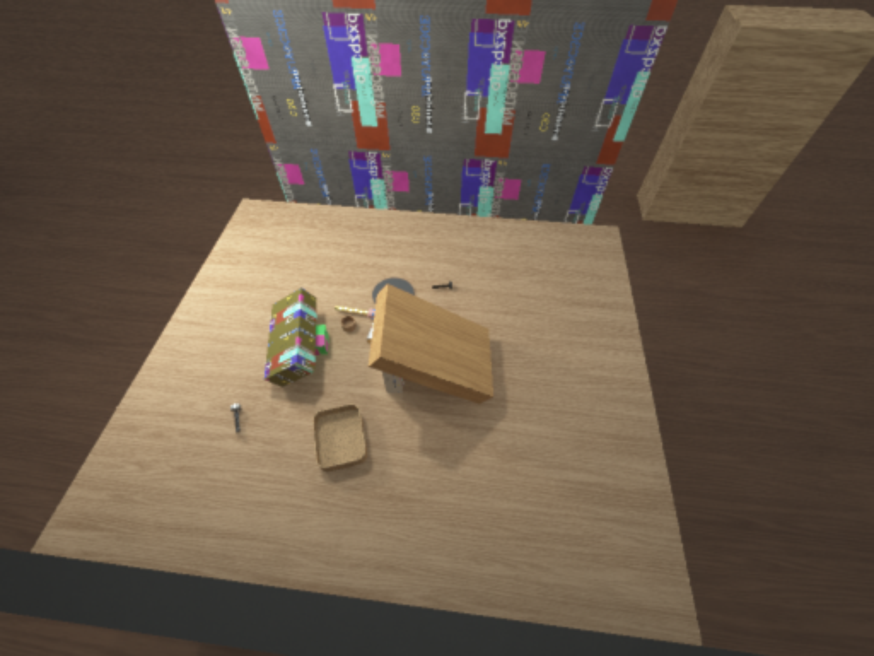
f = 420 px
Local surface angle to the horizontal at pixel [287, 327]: 31°
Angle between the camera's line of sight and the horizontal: 55°
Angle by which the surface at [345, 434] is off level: 0°
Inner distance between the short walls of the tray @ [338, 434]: 0.100 meters
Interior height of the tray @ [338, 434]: 0.022 meters
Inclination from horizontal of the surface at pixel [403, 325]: 35°
